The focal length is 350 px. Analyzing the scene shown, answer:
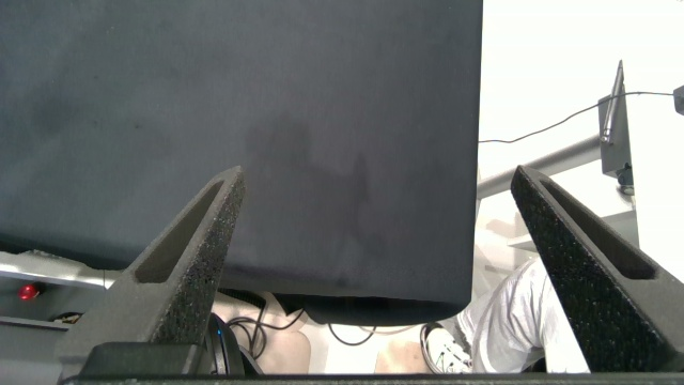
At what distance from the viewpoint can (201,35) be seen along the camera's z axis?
1.162 ft

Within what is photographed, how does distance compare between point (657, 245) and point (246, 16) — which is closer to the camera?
point (246, 16)

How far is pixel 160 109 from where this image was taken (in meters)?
0.326

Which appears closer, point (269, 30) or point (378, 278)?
point (378, 278)

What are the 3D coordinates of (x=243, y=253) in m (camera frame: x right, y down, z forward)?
(-0.095, 0.056, 0.318)

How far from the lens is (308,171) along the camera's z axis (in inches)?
13.98

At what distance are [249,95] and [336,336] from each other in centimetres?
84.4

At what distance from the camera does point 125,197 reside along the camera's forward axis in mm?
300

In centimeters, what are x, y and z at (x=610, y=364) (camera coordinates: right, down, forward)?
(5.9, 3.8, 7.7)

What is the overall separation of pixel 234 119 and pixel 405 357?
0.955 meters

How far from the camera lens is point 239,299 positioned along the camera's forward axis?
965 mm

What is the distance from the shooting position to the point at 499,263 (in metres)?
1.218

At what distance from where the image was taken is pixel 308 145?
1.185ft

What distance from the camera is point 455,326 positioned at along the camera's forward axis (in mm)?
1039

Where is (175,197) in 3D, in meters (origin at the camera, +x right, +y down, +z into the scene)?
(-0.154, 0.004, 0.312)

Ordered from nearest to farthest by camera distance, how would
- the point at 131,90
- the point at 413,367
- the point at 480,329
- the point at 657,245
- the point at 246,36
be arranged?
the point at 131,90, the point at 246,36, the point at 657,245, the point at 480,329, the point at 413,367

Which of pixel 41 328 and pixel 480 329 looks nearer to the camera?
pixel 41 328

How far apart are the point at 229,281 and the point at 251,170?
111 mm

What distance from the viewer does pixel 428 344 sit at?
1.042 m

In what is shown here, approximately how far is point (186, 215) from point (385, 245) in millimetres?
283

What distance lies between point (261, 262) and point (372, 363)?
0.844 meters

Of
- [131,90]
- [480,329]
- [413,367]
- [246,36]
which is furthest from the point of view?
[413,367]
